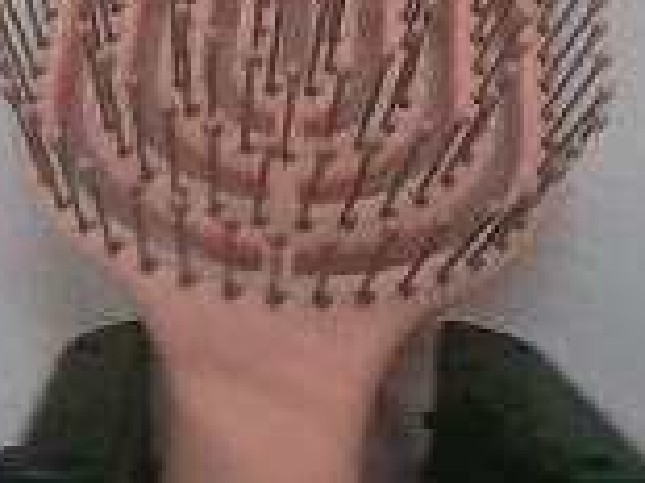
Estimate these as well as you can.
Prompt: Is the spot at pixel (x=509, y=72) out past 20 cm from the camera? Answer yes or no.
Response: no

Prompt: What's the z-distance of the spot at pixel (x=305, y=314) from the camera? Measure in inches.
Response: 3.6 in

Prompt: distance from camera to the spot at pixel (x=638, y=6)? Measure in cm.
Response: 15.2 cm

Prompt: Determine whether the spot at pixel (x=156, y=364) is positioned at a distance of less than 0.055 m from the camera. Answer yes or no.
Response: no

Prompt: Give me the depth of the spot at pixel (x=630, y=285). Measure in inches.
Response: 5.1 in

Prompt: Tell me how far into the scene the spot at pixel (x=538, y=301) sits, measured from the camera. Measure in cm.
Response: 13.0 cm

